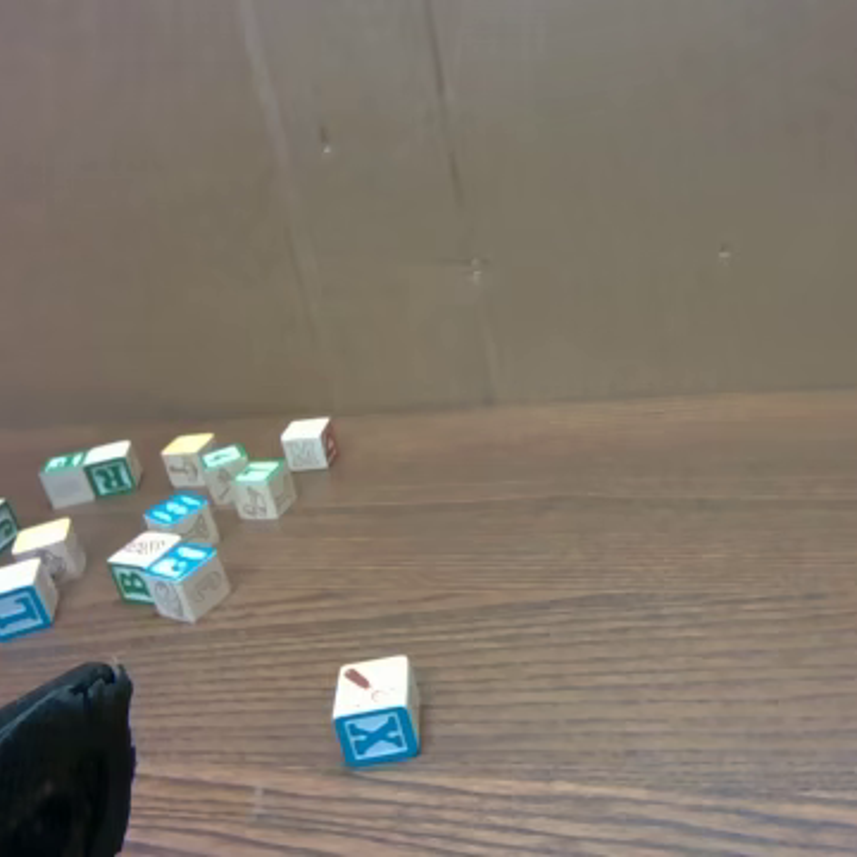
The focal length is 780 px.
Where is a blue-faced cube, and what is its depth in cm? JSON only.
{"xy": [17, 593], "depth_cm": 43.2}
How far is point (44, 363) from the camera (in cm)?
73.9
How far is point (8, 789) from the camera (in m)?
0.07
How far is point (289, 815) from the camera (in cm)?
30.6
